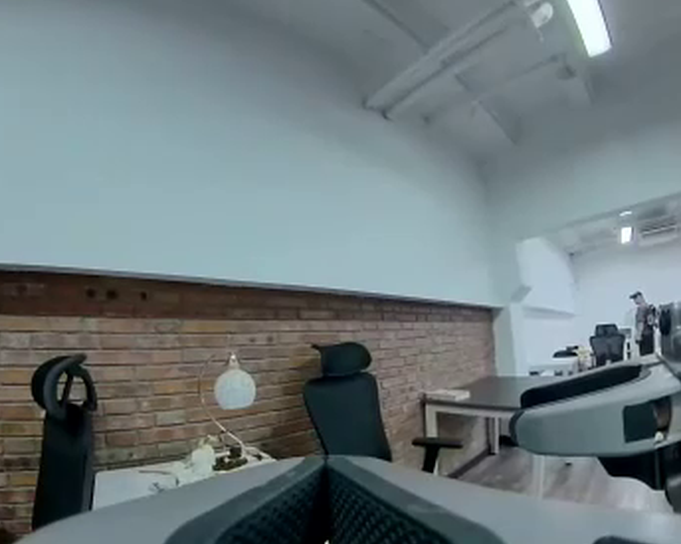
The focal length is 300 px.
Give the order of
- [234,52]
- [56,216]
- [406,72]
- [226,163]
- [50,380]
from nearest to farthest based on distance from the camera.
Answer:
[50,380]
[56,216]
[226,163]
[234,52]
[406,72]

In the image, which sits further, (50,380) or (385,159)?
(385,159)

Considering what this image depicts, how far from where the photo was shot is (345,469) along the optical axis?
3.43 inches

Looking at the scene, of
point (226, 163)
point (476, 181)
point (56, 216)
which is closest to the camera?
point (56, 216)

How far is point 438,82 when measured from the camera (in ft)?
6.13

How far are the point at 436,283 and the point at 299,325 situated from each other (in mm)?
1089

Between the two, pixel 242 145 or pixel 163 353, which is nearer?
pixel 163 353

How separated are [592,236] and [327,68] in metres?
5.74

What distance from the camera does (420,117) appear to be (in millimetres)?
2496

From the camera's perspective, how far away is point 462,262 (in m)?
2.39

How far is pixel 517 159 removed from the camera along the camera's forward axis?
2.90 meters

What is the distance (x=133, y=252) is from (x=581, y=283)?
272.72 inches

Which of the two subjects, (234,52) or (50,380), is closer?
(50,380)

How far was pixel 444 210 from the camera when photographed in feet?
7.76

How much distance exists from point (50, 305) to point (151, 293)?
366 mm

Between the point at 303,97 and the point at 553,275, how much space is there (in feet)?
16.72

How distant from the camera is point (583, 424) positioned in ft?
0.40

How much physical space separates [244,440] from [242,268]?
71.8cm

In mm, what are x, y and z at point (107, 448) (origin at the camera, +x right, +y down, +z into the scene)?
(-808, 590, 752)

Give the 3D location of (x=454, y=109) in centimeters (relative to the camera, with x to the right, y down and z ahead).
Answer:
(99.4, -143.8, 245.3)

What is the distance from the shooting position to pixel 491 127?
2.67m

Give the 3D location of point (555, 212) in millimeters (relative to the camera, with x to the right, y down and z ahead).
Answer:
(2094, -630, 2630)

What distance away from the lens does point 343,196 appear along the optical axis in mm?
1606
